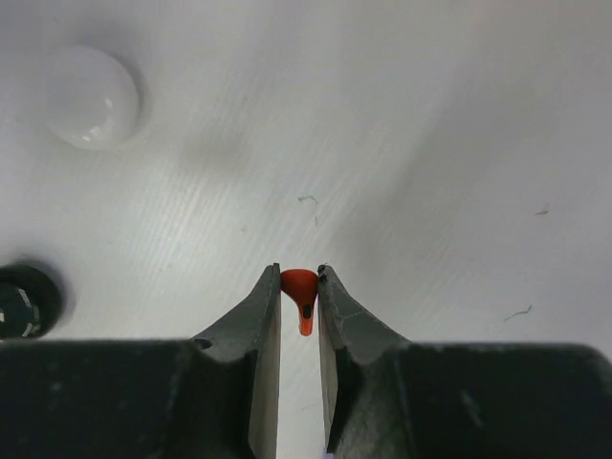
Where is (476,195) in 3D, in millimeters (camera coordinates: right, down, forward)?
(90, -19, 196)

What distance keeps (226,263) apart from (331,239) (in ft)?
0.20

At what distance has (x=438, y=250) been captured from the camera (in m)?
0.20

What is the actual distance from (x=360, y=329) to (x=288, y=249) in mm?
129

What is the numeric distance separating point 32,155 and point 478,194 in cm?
24.7

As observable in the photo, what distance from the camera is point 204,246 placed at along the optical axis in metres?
0.21

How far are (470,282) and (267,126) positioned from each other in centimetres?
14.1

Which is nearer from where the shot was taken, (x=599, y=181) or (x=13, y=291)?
(x=599, y=181)

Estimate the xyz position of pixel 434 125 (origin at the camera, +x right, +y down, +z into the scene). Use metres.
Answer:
(0.066, -0.053, 0.189)

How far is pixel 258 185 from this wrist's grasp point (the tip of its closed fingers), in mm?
72

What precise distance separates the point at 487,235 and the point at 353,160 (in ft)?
0.27

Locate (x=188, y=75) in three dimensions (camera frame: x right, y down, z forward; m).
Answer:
(-0.061, -0.081, 0.192)

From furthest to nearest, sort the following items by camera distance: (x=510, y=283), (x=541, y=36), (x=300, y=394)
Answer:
(x=300, y=394) > (x=510, y=283) > (x=541, y=36)

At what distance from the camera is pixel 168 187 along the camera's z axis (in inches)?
8.17

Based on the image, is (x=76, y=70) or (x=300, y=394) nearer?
(x=76, y=70)

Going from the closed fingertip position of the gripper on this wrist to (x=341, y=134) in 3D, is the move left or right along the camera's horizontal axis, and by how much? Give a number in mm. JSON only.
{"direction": "right", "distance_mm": 20}

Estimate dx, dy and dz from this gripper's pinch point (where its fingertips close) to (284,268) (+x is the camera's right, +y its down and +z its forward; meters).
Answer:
(-0.010, 0.005, 0.064)

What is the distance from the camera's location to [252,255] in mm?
213

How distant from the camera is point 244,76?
7.50 inches

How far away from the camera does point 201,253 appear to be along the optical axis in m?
0.21

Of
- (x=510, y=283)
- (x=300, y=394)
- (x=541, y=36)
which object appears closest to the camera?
(x=541, y=36)

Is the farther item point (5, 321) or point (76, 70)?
point (5, 321)

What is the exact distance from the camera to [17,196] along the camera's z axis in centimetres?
21.5

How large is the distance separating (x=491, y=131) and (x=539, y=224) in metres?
0.06

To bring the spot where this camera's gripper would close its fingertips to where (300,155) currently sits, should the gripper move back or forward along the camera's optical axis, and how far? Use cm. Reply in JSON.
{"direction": "forward", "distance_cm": 4.8}

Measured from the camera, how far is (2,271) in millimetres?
214

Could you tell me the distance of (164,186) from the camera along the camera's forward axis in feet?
0.68
